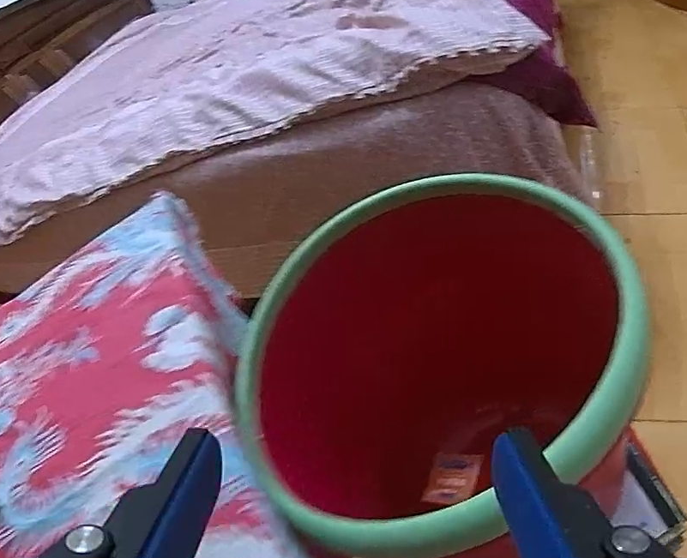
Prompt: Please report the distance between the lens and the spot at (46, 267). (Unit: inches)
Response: Its depth is about 49.8 in.

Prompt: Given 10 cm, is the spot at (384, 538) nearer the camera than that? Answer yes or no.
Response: no

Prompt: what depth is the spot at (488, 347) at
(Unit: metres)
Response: Its depth is about 0.422 m.

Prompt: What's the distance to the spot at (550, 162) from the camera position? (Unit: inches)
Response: Depth: 26.4 in.

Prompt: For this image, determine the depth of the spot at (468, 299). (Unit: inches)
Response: Depth: 15.5 in.

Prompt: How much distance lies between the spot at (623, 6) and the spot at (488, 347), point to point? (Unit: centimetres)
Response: ~224.1 cm

